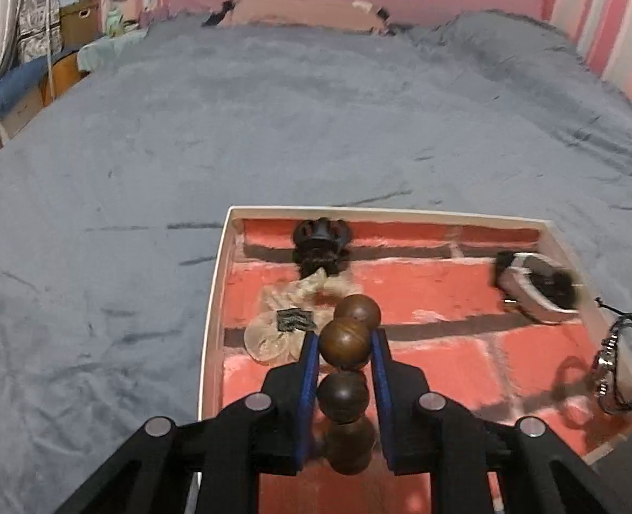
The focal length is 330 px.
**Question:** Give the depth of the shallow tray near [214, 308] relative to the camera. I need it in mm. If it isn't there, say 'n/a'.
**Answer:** 208 millimeters.

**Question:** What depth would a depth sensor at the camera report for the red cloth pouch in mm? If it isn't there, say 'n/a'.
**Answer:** n/a

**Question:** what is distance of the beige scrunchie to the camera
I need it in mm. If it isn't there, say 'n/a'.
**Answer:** 213 millimeters.

